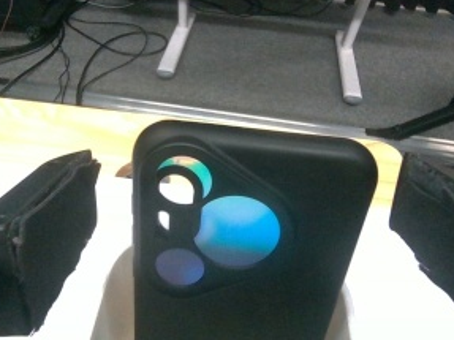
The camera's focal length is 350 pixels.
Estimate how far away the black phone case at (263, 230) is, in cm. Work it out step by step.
Physical size ≈ 7.0 cm
Endpoints: (135, 230), (359, 230)
Size in the image = 359 − 135 = 224 px
Distance = focal length × physical size ÷ size in the image = 350 × 7.0 ÷ 224 = 10.9 cm
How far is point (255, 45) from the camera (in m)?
1.586
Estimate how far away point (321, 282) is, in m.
0.102
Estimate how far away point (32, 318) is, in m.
0.066
